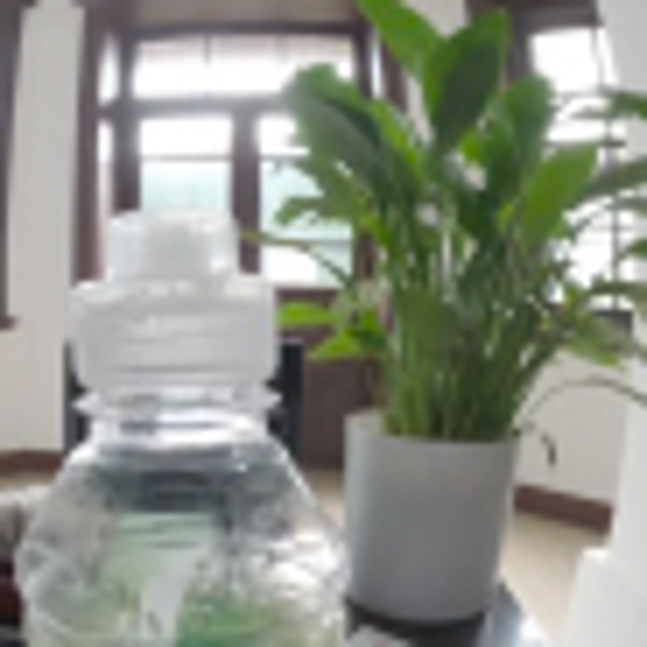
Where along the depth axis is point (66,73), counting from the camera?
3.12 m

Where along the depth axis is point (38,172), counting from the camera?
3.13 m

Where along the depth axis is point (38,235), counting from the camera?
3.16 m

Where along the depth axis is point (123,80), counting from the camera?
3.38 m

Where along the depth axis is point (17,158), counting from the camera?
3.07 m

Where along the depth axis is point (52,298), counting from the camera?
3.23 m

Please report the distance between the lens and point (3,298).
3.04 m

